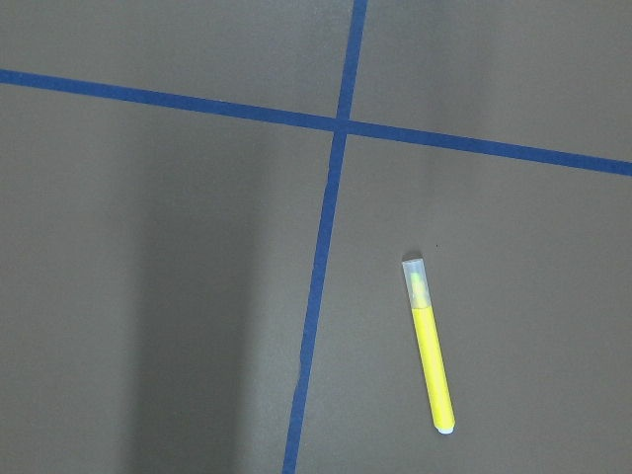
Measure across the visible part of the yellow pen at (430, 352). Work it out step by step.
Actual size ≈ 13.9 cm
Endpoints: (412, 259), (446, 434)
Apparent size = √((446 − 412)² + (434 − 259)²) = 178 px
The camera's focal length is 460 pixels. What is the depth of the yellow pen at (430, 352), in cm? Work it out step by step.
Distance from the camera = focal length × actual size / apparent size = 460 × 13.9 / 178 = 35.9 cm
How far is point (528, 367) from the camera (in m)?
0.354
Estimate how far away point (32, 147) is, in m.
0.344
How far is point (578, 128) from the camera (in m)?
0.343
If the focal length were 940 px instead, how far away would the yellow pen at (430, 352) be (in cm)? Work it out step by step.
Distance from the camera = focal length × actual size / apparent size = 940 × 13.9 / 178 = 73.4 cm
